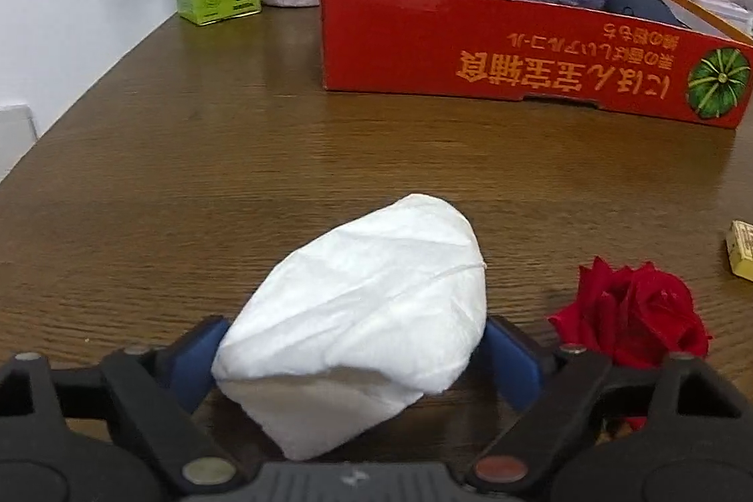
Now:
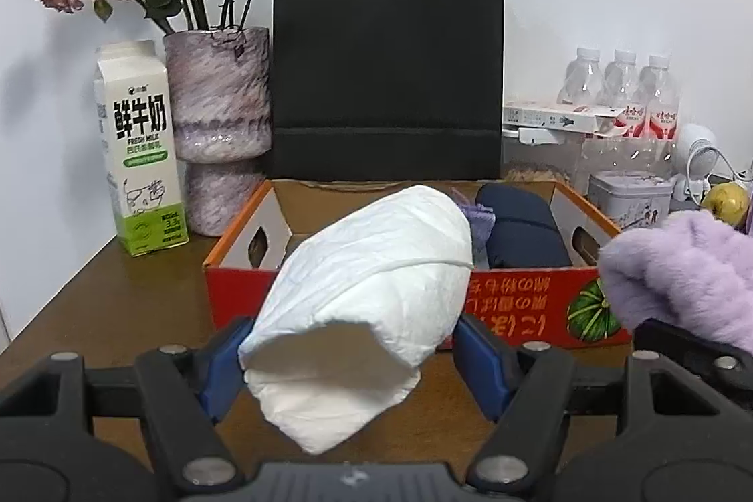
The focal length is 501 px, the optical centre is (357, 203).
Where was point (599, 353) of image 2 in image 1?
[708, 131]
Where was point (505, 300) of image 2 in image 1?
[635, 52]
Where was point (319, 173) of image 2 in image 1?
out of view
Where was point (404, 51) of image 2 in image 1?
out of view
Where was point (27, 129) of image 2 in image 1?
out of view
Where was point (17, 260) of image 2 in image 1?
[53, 66]
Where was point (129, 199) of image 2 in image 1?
out of view
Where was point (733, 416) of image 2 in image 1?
on the gripper
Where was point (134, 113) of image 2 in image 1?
out of view
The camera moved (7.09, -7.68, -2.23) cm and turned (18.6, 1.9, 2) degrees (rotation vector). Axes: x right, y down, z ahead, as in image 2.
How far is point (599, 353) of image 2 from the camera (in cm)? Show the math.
Match in image 1: (708, 131)
Lens distortion: too large to triangulate
Depth ~ 33.6 cm
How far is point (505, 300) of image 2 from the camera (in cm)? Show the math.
Match in image 1: (635, 52)
Lens distortion: too large to triangulate
Depth ~ 33.0 cm
